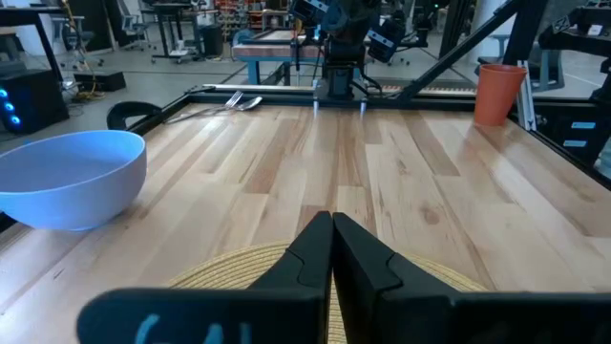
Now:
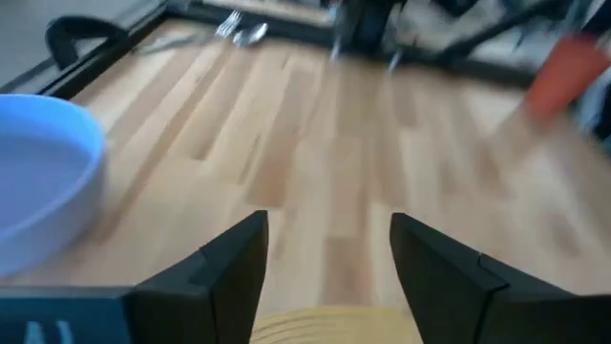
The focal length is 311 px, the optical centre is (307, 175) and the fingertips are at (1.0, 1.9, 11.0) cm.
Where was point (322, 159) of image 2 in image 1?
[301, 165]
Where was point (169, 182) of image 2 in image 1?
[188, 186]
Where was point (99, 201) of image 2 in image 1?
[137, 197]
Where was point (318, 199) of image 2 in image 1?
[297, 186]
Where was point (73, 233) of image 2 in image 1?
[115, 211]
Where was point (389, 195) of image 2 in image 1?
[354, 181]
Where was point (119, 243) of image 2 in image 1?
[152, 218]
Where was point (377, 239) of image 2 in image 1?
[342, 205]
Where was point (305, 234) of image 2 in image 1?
[286, 205]
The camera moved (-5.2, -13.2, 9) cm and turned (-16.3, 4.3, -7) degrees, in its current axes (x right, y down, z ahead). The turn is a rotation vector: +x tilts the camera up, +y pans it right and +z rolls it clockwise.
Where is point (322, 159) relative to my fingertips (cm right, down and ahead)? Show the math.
In image 1: (301, 165)
Lens distortion: small
Corrected for the turn = (301, 165) rotated by (16.3, -4.3, 7) degrees = (284, 71)
Shift in y = 71 - 159 = -88 px
Pixels from centre = 71 - 175 = -104 px
Depth = (focal length · move down - pixels from centre · move ahead) / shift = (311 · (-13.2) - (-104) · 9) / (-88) = (-4105.2 - (-936)) / (-88) = -3169.2 / (-88) = 36.0 cm
Right of the camera = (x - centre x) · depth / focal length = (322 - 307) · 36.0 / 311 = 1.7 cm
Down from the camera = (y - centre y) · depth / focal length = (159 - 175) · 36.0 / 311 = -1.9 cm
Offset = (right, down, depth) - fingertips = (1.7, -1.9, 36.0) - (1.0, 1.9, 11.0) = (0.7, -3.8, 25.0) cm
Between the fingers? no
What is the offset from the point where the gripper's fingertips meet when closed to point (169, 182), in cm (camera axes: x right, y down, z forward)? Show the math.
In image 1: (188, 186)
Lens distortion: small
Corrected for the turn = (188, 186) rotated by (16.3, -4.3, 7) degrees = (160, 77)
Shift in y = 77 - 182 = -105 px
Pixels from centre = 77 - 175 = -98 px
Depth = (focal length · move down - pixels from centre · move ahead) / shift = (311 · (-13.2) - (-98) · 9) / (-105) = (-4105.2 - (-882)) / (-105) = -3223.2 / (-105) = 30.7 cm
Right of the camera = (x - centre x) · depth / focal length = (169 - 307) · 30.7 / 311 = -13.6 cm
Down from the camera = (y - centre y) · depth / focal length = (182 - 175) · 30.7 / 311 = 0.7 cm
Offset = (right, down, depth) - fingertips = (-13.6, 0.7, 30.7) - (1.0, 1.9, 11.0) = (-14.6, -1.2, 19.7) cm
Between the fingers? no
